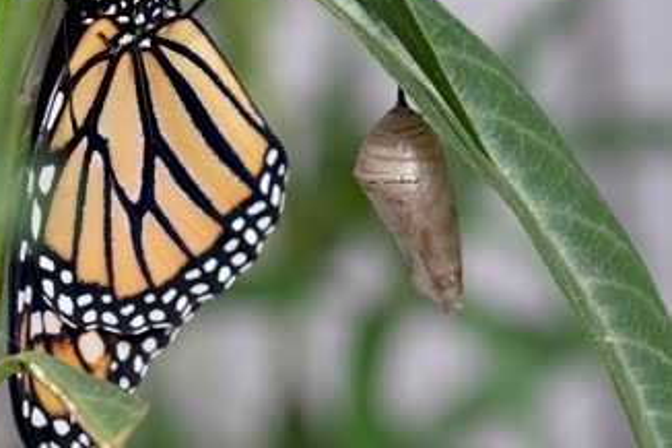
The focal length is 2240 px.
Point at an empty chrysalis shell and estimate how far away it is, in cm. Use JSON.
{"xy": [415, 199], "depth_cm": 24.6}
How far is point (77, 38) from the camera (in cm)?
24.4
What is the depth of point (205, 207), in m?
0.259
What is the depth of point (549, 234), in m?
0.206
